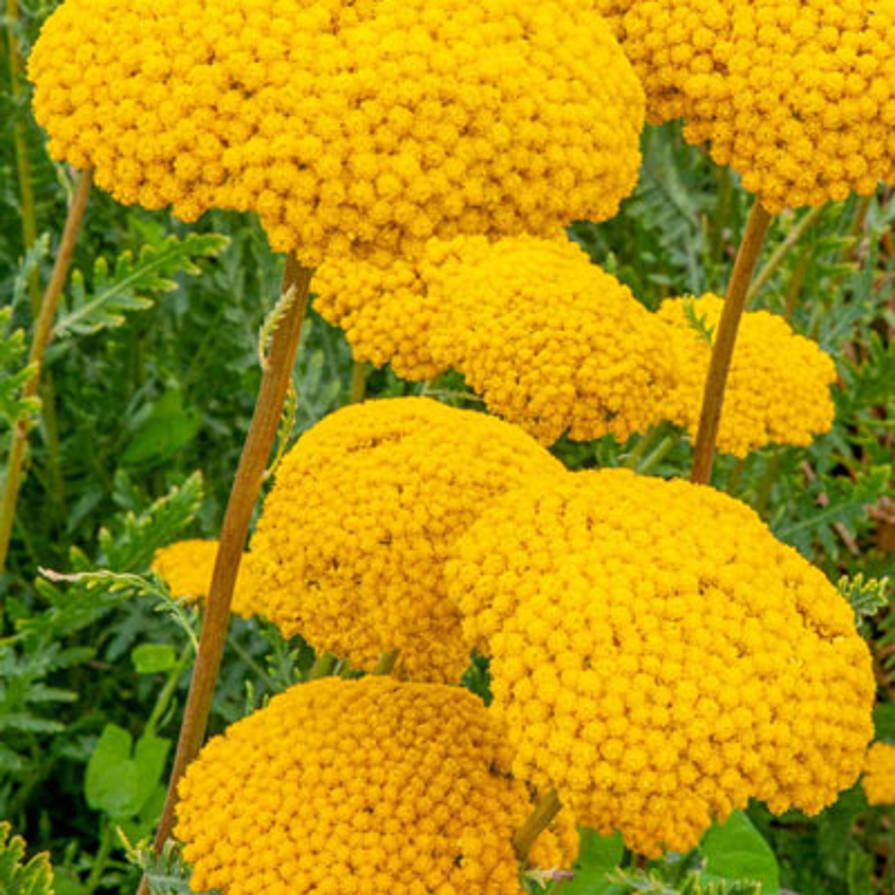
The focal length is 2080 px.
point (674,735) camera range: 11 in.
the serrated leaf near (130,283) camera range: 16 in.
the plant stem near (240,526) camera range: 12 in.
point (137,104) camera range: 11 in.
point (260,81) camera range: 11 in.
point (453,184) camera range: 11 in.
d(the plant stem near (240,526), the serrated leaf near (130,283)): 4 in.
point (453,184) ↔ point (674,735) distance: 3 in.
